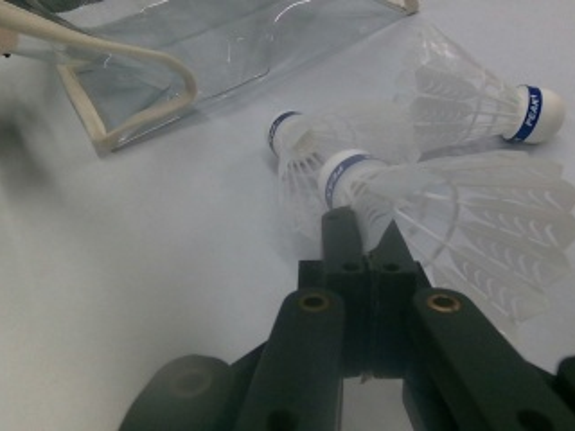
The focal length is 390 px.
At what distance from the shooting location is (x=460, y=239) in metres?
0.116

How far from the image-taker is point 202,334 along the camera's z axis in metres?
0.158

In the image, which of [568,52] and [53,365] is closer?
[53,365]

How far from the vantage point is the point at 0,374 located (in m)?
0.168

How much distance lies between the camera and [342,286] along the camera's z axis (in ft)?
0.256

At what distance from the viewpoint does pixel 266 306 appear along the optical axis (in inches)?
6.31

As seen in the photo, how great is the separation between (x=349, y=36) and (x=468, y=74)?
14.4cm

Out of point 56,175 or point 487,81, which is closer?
point 487,81

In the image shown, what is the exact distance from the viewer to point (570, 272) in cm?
14.0

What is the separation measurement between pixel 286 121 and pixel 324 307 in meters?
0.136

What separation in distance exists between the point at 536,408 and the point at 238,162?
0.628ft

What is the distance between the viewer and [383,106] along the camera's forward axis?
0.557ft

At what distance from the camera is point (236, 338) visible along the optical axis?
154mm

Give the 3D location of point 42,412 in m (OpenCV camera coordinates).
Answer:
(-0.091, 0.074, 0.153)

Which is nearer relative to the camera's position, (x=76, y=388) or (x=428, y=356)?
(x=428, y=356)

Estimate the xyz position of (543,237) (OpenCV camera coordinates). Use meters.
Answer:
(0.078, 0.007, 0.112)

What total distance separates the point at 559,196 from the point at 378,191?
0.189 feet

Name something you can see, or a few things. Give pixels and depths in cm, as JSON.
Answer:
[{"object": "blue-banded cork", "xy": [345, 175], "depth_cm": 13.6}]
